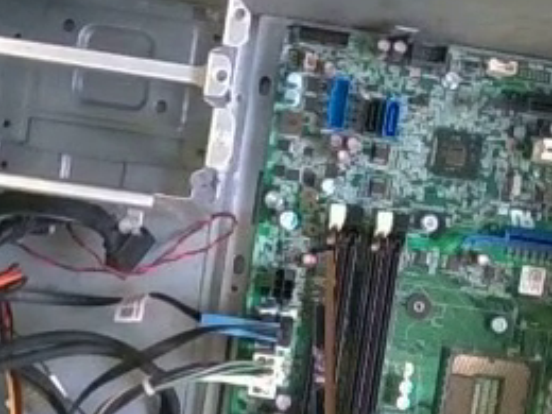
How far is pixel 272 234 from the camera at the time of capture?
0.386 metres

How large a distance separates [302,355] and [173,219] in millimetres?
88

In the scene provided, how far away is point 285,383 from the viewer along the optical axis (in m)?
0.378

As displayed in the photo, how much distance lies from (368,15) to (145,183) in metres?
0.126

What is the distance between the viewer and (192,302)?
39.3 cm

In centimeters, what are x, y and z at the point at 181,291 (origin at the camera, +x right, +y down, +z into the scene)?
(-4.5, 4.0, 39.3)

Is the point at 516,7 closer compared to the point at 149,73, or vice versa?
the point at 149,73

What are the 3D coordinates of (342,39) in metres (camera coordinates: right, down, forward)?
(0.030, -0.075, 0.392)

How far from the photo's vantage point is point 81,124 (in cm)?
40.0

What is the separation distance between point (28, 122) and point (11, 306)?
8.7 centimetres

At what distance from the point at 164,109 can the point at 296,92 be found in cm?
6.3

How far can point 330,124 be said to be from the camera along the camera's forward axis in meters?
0.387

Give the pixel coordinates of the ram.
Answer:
[323,404]

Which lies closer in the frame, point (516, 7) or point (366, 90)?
point (516, 7)

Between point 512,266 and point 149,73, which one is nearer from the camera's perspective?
point 149,73

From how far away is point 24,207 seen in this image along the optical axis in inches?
11.64

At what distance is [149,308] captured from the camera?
39.1 cm

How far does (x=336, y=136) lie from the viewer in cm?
38.8
